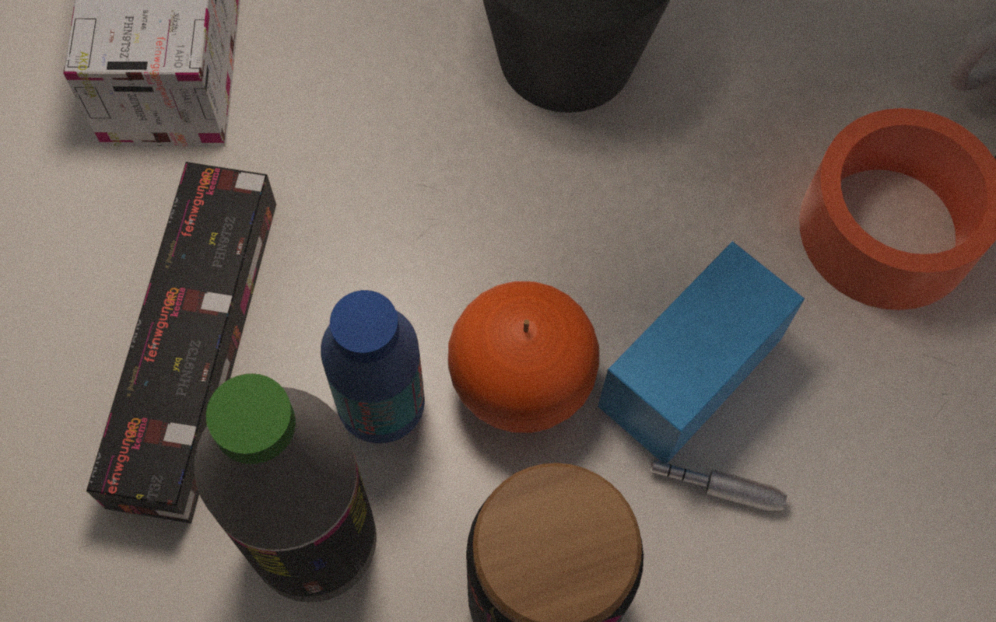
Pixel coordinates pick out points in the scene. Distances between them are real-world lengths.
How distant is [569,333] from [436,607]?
14.8cm

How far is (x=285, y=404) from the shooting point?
454mm

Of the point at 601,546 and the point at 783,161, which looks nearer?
the point at 601,546

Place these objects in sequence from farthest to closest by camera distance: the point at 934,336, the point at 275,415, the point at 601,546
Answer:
the point at 934,336 > the point at 601,546 > the point at 275,415

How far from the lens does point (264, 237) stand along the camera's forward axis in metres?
0.687

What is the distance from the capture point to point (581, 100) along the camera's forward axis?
28.15 inches

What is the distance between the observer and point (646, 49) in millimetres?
749

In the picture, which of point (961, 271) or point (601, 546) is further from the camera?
point (961, 271)

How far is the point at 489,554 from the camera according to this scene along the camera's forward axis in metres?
0.517

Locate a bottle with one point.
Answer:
(373, 368)

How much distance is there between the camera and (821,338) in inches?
26.68

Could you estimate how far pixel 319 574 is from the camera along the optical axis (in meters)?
0.568

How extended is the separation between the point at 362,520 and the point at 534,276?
0.610 feet

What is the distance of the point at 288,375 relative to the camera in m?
0.665

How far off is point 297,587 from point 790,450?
0.257m

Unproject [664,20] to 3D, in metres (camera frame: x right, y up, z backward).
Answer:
(0.099, 0.173, -0.757)

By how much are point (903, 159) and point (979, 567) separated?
0.224 metres

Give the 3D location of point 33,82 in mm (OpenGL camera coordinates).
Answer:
(-268, 132, -734)
